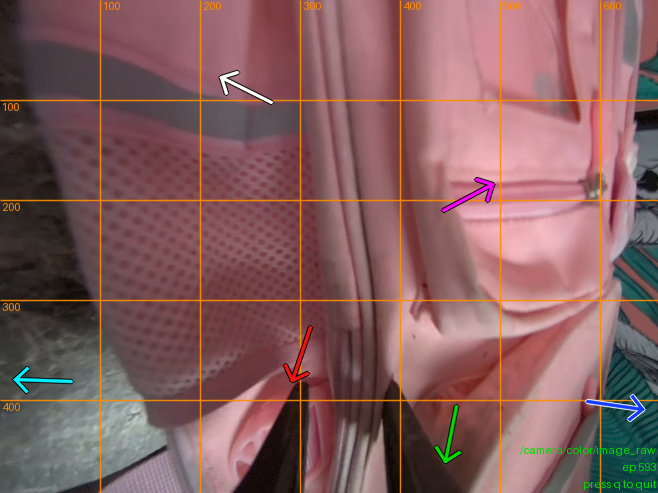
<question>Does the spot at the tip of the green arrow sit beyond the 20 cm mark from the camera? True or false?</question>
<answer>False.</answer>
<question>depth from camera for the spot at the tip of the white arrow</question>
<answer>About 7.4 cm from the camera.</answer>
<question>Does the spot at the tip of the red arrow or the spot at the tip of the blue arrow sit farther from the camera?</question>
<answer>The spot at the tip of the blue arrow is more distant.</answer>
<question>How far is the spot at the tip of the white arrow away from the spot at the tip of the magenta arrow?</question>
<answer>7.8 cm</answer>
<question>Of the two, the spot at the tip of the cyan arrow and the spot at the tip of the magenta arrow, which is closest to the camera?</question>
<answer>The spot at the tip of the magenta arrow, by the look of it.</answer>
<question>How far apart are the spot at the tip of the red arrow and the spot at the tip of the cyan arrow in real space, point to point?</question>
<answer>8.8 cm</answer>
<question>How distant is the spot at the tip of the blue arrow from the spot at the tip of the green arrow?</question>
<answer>That's roughly 70.2 cm.</answer>
